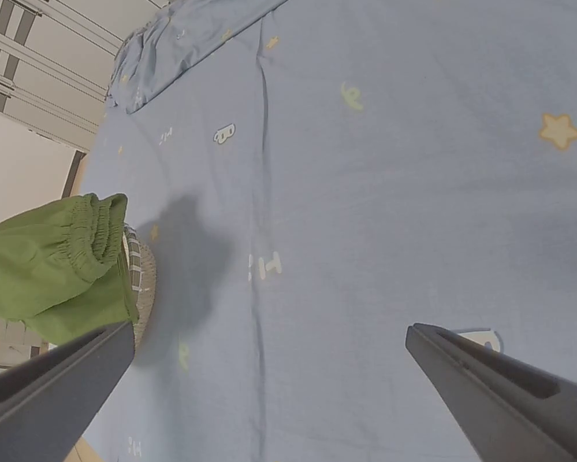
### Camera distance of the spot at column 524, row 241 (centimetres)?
The depth is 21.0 centimetres.

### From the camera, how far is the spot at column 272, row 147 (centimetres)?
Close to 40.6 centimetres.

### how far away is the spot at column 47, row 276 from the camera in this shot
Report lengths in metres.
Roughly 0.292 metres.

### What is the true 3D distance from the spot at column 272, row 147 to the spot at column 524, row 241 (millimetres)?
317 millimetres

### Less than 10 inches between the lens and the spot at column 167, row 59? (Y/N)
N

